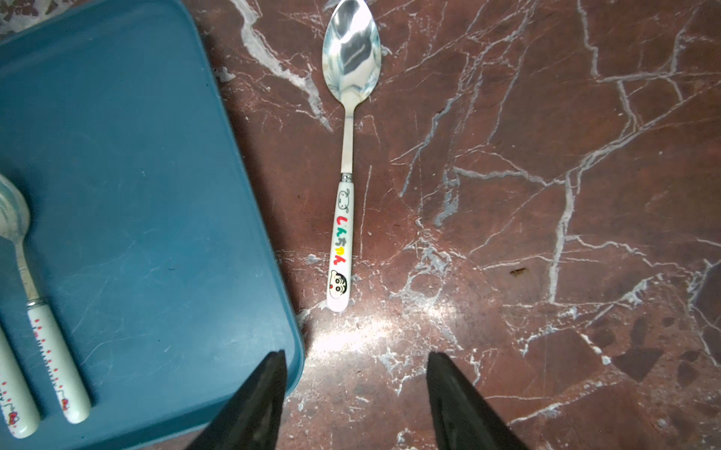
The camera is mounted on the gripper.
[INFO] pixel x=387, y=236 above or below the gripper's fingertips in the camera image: above
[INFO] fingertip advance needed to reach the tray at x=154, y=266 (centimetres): 8
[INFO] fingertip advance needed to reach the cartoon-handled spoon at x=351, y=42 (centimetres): 11
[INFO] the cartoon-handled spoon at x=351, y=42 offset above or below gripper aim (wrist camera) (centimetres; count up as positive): 11
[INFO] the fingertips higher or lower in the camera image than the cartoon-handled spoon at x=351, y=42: lower
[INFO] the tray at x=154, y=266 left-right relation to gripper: left
